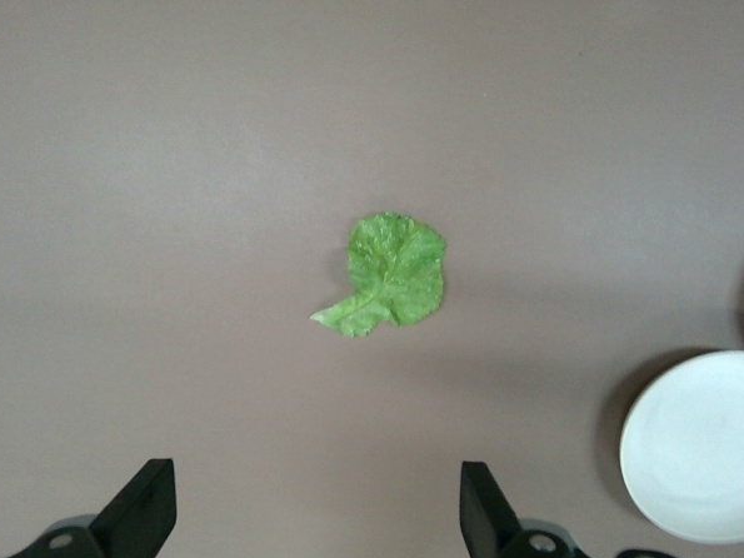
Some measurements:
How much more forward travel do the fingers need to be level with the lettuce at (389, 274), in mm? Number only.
391

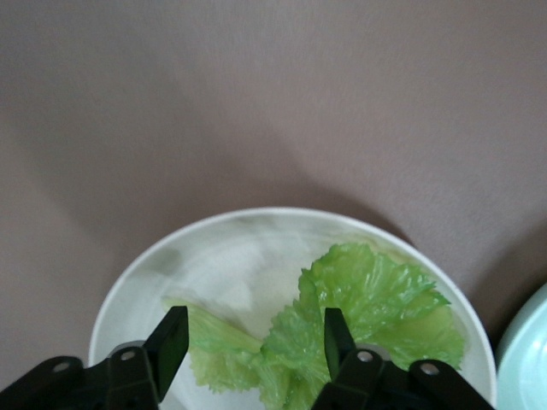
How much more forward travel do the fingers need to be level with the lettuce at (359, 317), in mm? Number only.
7

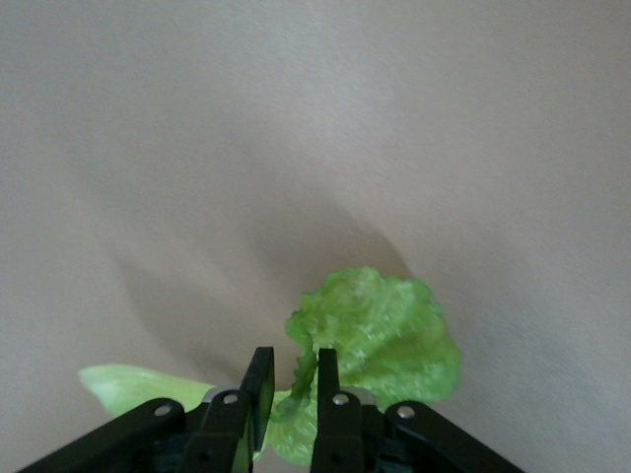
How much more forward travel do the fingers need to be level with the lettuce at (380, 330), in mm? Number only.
6

